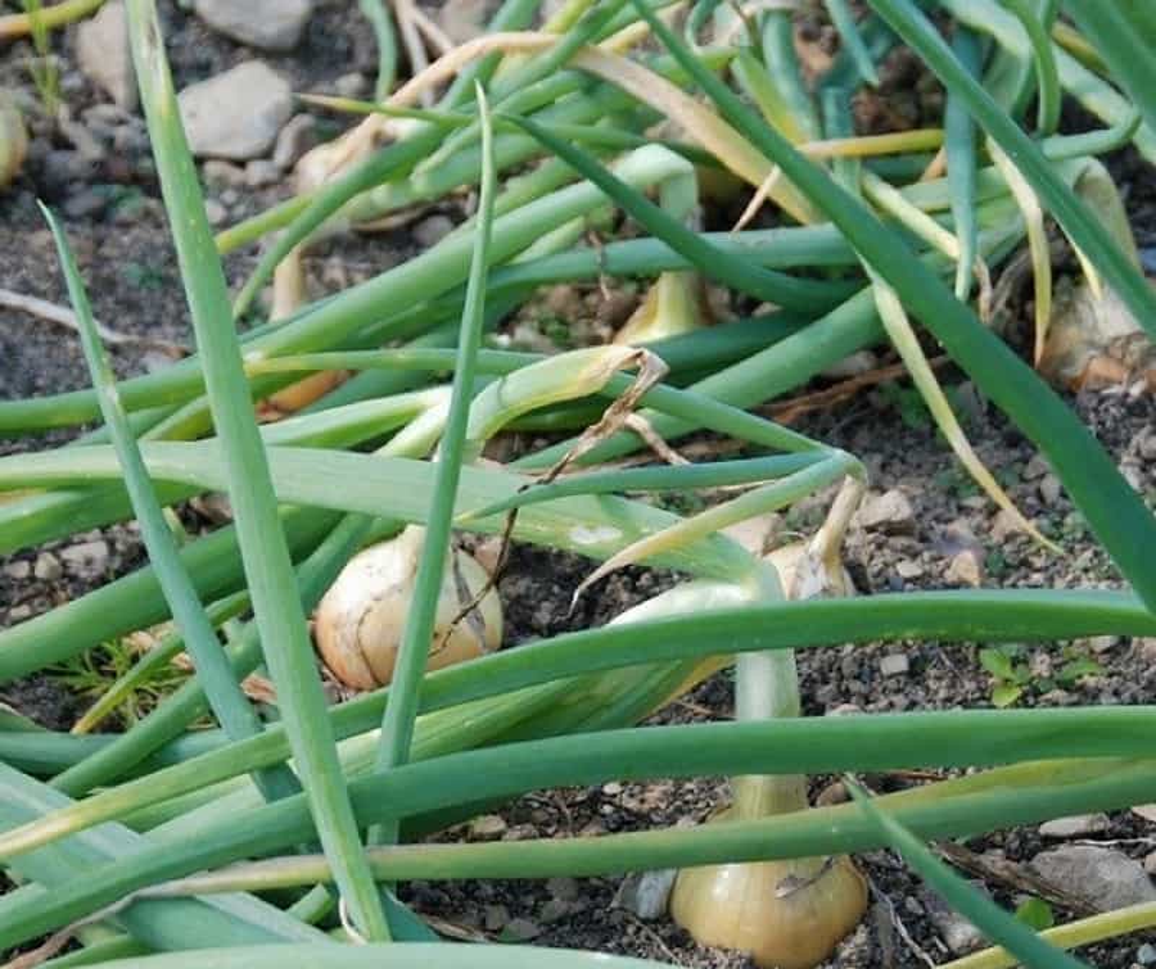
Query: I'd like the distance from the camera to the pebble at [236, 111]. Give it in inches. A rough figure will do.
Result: 59 in
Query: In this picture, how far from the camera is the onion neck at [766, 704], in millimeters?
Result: 1013 mm
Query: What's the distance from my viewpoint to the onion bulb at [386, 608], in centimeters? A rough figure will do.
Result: 114 cm
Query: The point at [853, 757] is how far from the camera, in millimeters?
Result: 896 mm
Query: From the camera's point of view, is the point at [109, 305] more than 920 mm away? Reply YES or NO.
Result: YES
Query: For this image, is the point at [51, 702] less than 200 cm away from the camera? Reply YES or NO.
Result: YES
